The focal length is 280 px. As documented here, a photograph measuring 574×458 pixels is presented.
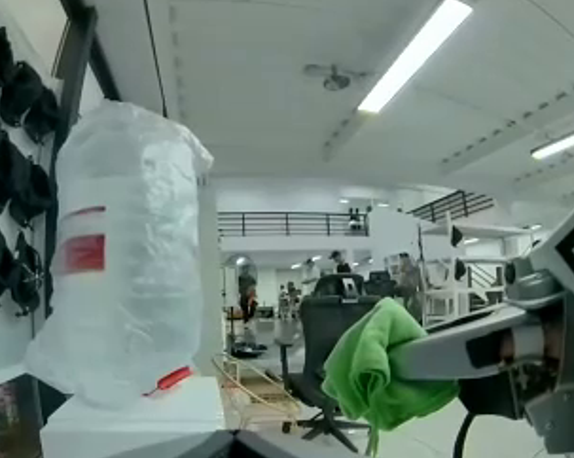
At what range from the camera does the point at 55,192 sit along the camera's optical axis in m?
0.90

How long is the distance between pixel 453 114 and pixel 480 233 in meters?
1.66

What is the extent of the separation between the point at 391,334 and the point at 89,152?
0.49 metres

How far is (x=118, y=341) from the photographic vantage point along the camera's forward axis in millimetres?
333

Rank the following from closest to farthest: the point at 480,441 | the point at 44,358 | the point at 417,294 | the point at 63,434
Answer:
the point at 63,434, the point at 44,358, the point at 480,441, the point at 417,294

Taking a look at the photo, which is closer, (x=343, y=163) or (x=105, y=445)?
(x=105, y=445)

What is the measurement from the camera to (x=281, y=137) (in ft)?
11.51

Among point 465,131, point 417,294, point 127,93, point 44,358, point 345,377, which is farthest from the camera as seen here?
point 417,294

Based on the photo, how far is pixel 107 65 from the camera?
165.9 centimetres

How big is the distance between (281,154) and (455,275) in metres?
2.69

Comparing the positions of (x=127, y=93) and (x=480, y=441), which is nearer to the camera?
(x=480, y=441)

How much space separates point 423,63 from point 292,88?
1187 mm

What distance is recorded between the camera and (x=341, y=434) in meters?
1.56

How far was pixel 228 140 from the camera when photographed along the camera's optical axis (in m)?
3.45

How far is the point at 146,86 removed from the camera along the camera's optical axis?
199.5 cm

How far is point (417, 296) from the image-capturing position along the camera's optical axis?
3.86m

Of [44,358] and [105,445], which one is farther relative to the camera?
[44,358]

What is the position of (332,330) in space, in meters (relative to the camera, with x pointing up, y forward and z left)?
(-0.562, 1.560, -0.270)

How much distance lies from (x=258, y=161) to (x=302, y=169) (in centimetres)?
59.5

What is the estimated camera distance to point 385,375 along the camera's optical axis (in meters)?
0.18

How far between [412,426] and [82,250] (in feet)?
7.30

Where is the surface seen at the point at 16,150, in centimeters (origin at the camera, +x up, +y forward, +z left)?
(29.5, 66.2, 81.3)

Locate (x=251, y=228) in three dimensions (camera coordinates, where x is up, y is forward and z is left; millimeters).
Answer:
(25, 4862, 602)
